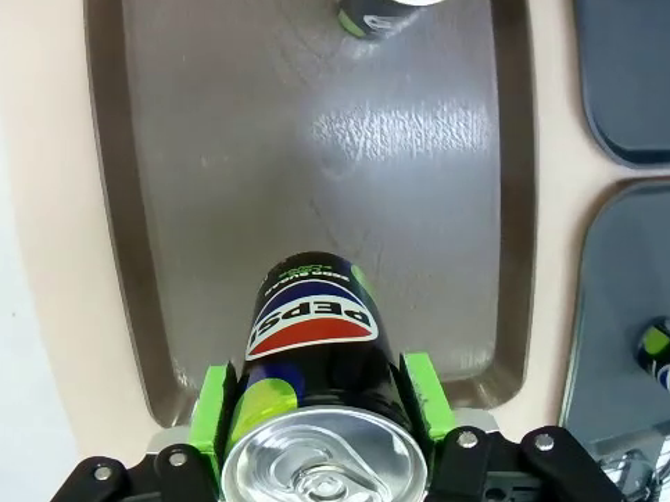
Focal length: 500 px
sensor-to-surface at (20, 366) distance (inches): 14.4
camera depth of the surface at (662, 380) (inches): 13.9
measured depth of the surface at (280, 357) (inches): 5.2
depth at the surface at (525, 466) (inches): 3.9
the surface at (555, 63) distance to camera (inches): 12.6
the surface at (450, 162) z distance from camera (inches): 13.2
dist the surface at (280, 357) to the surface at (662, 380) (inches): 14.8
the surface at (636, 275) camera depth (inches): 14.6
